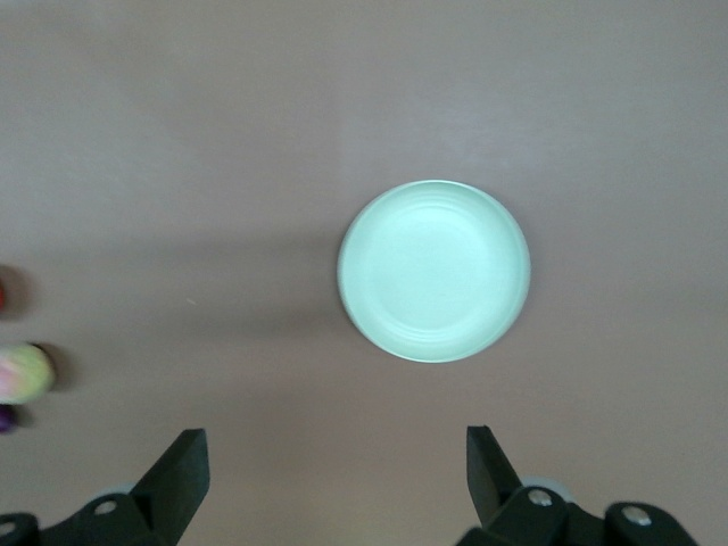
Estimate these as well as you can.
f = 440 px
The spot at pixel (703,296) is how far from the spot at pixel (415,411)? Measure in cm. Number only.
38.5
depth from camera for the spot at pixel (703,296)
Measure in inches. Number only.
21.1
